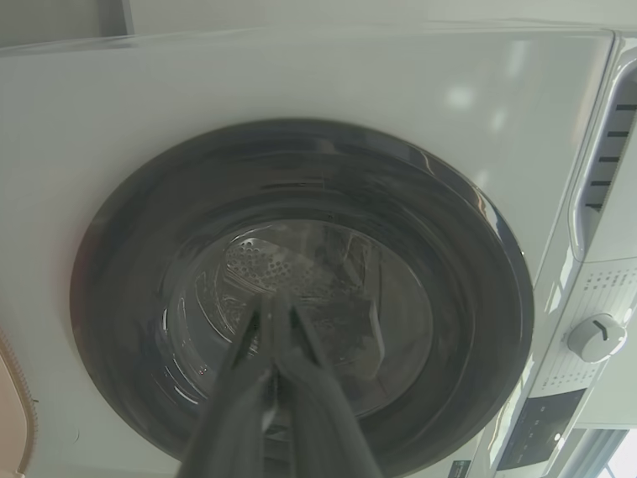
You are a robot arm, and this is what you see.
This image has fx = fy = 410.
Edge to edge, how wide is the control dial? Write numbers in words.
Six centimetres.
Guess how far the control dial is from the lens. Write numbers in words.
Forty-five centimetres.
